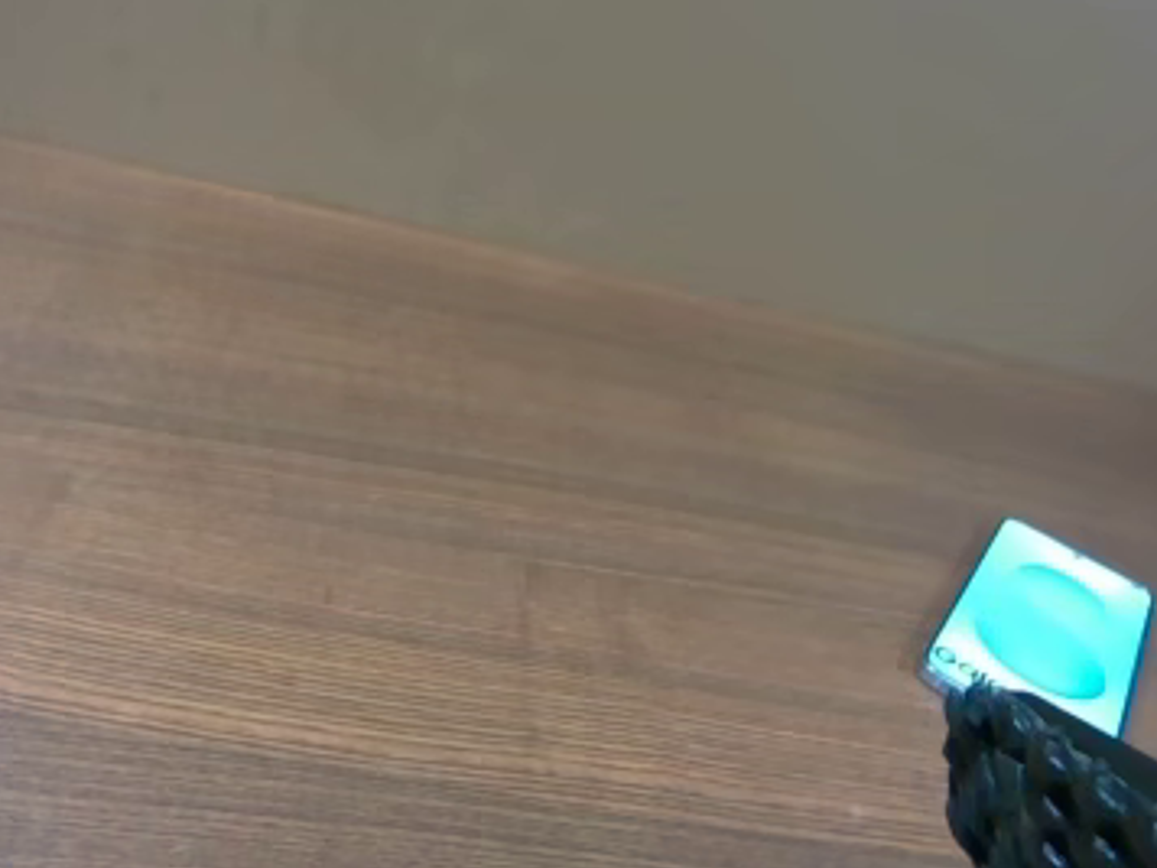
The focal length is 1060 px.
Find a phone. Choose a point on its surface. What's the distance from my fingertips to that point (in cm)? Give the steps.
Where the fingertips would meet: pixel (472, 738), depth ≈ 9.5 cm
Phone: pixel (1048, 622), depth ≈ 43.4 cm
Forward = object depth - fingertip depth = 43.4 - 9.5 = 33.9 cm
Right of the fingertips ≈ 23.5 cm
Down from the fingertips ≈ 7.3 cm
Distance = √(forward² + right² + down²) = √(33.9² + 23.5² + 7.3²) = 41.9 cm
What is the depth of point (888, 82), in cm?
60.2
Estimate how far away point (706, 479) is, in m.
0.476
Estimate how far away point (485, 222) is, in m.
0.641
